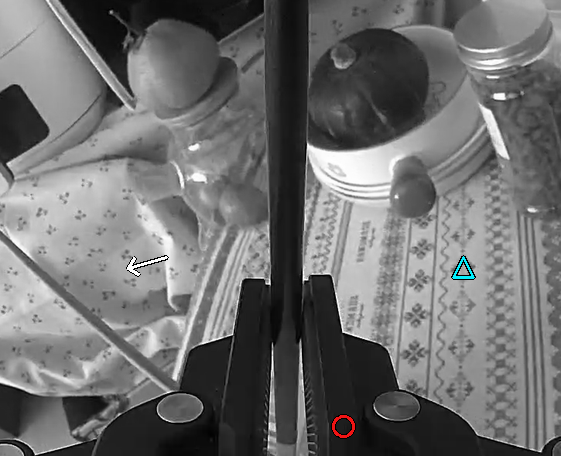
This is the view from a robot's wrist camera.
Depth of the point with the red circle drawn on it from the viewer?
83 mm
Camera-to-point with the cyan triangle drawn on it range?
381 mm
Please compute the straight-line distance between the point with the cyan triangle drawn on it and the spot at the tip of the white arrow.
421 mm
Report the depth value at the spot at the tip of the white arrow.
668 mm
